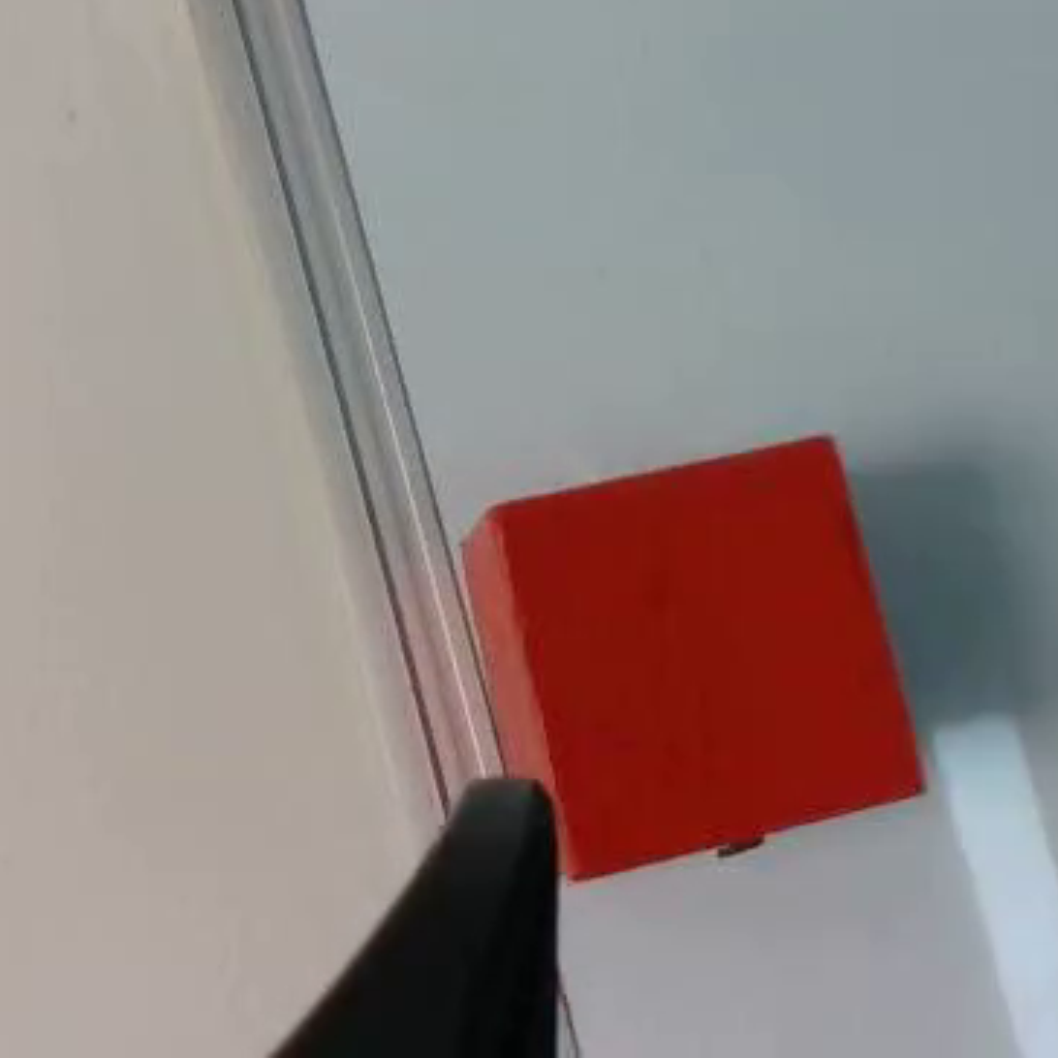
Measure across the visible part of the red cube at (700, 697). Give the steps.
Real span: about 5.3 cm
Edge pixels: (650, 473), (735, 847)
Span in pixels = sqrt((735 - 650)^2 + (847 - 473)^2) = 384 px
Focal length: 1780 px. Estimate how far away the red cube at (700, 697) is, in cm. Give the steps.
Depth = focal length * real span / span in pixels = 1780 * 5.3 / 384 = 24.6 cm
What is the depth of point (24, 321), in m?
0.300
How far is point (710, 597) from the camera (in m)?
0.251
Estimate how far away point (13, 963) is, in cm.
27.3
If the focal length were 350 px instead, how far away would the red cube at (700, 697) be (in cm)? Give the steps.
Depth = focal length * real span / span in pixels = 350 * 5.3 / 384 = 4.8 cm
